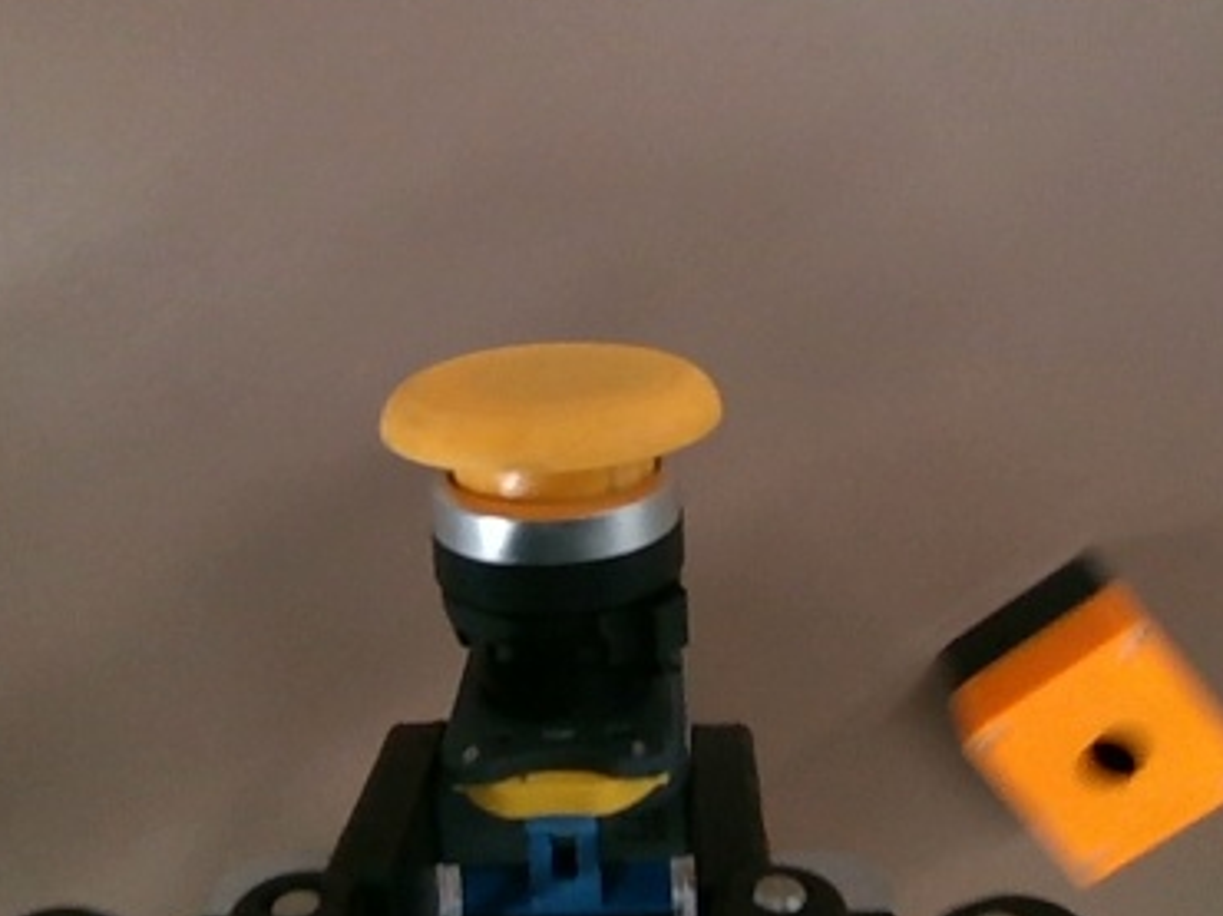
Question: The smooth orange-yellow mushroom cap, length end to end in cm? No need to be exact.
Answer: Around 4 centimeters.

